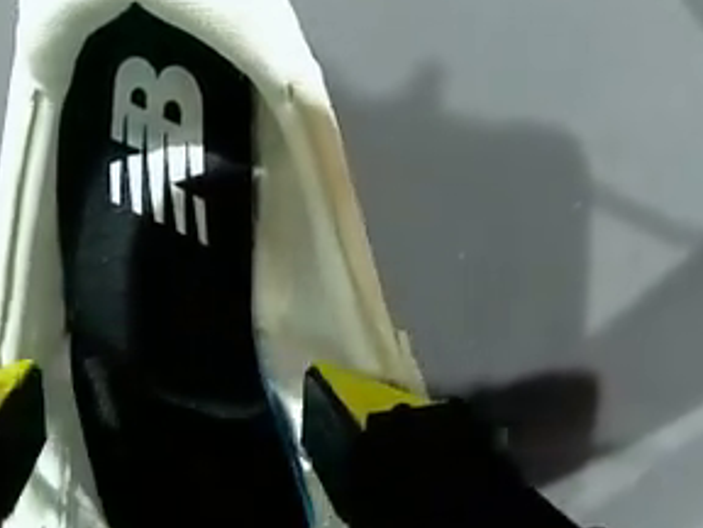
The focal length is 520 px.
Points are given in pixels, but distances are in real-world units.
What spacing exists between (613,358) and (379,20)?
204 mm

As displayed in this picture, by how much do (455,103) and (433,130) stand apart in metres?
0.01

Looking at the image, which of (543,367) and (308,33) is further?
(543,367)

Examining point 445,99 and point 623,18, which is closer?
point 445,99

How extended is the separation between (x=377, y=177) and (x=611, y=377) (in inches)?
6.82

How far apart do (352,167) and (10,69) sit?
0.458 ft

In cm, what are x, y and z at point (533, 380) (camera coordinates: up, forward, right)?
(-5.7, 23.5, 9.0)

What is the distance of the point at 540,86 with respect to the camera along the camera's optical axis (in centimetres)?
21.4

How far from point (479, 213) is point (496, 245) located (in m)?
0.02

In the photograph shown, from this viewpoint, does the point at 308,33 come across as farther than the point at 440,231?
No

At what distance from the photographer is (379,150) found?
0.20 m

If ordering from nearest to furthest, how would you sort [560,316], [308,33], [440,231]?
[308,33], [440,231], [560,316]

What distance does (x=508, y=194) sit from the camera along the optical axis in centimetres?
21.6

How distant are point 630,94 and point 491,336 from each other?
0.457ft

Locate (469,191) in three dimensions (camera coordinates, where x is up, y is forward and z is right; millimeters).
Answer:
(28, 211, 50)

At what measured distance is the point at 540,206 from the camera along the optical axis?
0.726 ft

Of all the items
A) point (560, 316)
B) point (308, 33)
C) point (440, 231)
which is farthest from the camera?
point (560, 316)

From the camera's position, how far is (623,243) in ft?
0.78

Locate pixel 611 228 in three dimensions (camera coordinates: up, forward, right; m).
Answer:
(0.012, 0.235, 0.132)

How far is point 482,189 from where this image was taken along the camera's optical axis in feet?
0.70

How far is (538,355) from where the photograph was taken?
0.23m

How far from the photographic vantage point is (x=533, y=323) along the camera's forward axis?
0.23m

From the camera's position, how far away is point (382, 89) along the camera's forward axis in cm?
19.5
